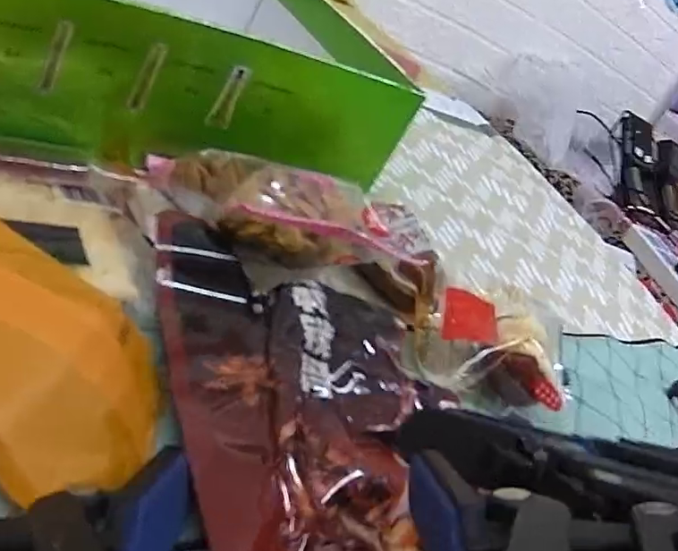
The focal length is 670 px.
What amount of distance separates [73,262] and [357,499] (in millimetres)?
106

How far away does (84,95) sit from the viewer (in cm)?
23.2

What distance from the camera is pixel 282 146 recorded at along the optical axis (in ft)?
0.947

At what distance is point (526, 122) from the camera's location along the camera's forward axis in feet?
3.359

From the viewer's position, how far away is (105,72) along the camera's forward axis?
229 millimetres

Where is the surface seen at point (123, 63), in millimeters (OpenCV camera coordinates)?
(-79, -79, 231)

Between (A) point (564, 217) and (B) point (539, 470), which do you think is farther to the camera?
(A) point (564, 217)

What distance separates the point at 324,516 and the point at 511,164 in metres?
0.471

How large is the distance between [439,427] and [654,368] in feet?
0.866

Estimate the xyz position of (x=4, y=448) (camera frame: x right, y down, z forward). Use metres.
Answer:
(-0.070, 0.036, 0.124)

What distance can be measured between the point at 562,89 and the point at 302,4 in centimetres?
75.5

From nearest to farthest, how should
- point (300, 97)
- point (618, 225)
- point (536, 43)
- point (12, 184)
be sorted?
point (12, 184) → point (300, 97) → point (618, 225) → point (536, 43)

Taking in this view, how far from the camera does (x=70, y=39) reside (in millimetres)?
215

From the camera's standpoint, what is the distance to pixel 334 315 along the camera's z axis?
20.9 centimetres

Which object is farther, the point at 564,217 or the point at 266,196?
the point at 564,217

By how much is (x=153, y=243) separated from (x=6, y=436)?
11.5 cm

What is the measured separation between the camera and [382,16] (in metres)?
0.944

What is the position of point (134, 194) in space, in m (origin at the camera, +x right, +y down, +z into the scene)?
(-0.076, -0.031, 0.241)

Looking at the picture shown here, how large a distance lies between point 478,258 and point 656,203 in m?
1.011

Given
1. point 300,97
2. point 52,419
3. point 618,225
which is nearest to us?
point 52,419

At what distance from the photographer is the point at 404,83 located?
31.3 centimetres

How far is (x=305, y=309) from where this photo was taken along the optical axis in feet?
0.672

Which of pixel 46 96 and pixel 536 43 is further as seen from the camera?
pixel 536 43
